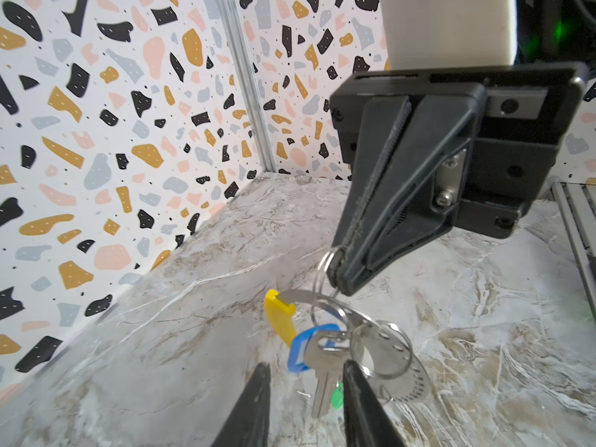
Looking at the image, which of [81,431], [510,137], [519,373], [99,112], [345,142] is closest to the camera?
[510,137]

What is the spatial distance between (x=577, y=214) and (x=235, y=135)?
0.781 m

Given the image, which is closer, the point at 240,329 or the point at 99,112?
the point at 240,329

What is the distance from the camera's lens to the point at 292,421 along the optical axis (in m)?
0.284

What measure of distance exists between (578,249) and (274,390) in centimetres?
51.2

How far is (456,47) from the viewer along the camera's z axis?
10.6cm

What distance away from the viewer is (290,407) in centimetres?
29.6

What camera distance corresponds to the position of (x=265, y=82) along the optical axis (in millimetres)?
718

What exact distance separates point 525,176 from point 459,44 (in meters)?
0.059

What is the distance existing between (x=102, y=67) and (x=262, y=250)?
0.411 m

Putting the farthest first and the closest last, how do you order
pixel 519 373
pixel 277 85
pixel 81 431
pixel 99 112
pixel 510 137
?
pixel 277 85, pixel 99 112, pixel 81 431, pixel 519 373, pixel 510 137

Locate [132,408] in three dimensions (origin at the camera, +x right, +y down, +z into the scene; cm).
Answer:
(-22.3, 23.3, 32.9)

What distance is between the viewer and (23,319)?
0.404m

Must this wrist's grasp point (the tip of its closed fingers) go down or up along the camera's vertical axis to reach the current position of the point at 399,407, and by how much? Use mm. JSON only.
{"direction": "down", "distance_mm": 143}

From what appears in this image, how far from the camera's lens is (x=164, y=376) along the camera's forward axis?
357mm

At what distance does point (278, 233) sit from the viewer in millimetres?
557

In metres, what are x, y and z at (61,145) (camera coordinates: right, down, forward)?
(-0.384, -0.118, 0.422)

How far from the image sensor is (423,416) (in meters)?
0.264

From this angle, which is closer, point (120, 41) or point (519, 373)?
point (519, 373)

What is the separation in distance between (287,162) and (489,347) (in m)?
0.687

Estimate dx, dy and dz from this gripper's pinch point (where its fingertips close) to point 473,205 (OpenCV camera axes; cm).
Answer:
(8.6, -6.3, 3.1)

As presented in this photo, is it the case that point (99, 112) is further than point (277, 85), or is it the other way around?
point (277, 85)

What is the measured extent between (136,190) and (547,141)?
24.00 inches

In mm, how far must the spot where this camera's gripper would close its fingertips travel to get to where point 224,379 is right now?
303

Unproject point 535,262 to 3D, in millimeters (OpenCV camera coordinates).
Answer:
(377, 59, 383)

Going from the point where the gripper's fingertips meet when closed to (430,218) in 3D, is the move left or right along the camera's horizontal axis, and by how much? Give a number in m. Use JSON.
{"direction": "right", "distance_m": 0.065}

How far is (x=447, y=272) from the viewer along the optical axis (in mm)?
399
